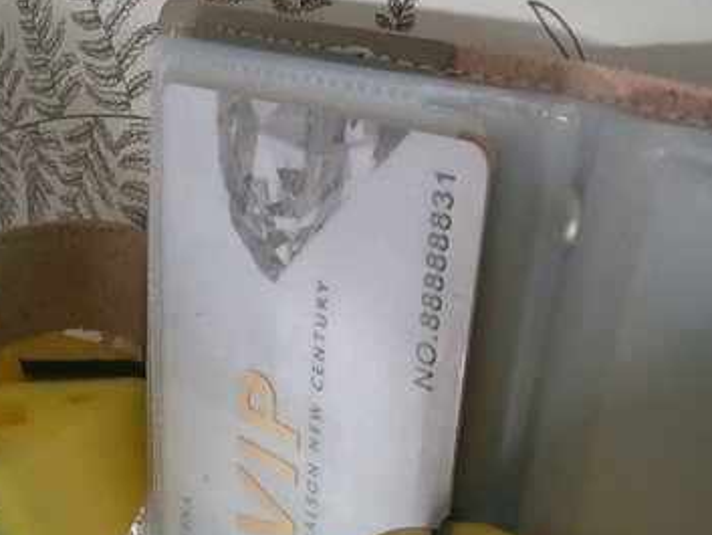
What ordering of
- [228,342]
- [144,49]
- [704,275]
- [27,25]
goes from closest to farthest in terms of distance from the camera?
[704,275] → [228,342] → [144,49] → [27,25]

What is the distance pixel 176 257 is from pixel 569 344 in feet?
0.203

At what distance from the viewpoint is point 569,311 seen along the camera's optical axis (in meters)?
0.086

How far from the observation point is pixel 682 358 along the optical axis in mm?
78

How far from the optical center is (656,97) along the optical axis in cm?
7.7

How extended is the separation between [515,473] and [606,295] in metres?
0.026

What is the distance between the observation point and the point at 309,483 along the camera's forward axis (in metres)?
0.109

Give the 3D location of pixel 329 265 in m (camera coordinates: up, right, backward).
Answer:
(0.000, -0.003, -0.101)

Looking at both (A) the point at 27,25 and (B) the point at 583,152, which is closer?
(B) the point at 583,152

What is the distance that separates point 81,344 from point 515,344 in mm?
95

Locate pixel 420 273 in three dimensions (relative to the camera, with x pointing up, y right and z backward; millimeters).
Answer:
(-1, 8, -91)

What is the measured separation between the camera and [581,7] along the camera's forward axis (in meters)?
0.082

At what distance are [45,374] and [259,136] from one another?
0.063 m

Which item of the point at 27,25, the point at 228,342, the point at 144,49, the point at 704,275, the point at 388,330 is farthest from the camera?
the point at 27,25

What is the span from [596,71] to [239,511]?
0.081 meters

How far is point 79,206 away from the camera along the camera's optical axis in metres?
0.163

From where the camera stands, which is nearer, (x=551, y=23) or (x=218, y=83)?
(x=551, y=23)

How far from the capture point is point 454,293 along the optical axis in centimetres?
8.9

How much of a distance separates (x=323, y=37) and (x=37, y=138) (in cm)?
8.8

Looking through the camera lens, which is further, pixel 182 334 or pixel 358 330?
pixel 182 334

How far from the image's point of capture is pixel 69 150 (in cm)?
16.2

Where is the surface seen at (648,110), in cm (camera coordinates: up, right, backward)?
(1.6, 3.0, -7.8)

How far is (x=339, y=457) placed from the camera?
0.104 meters
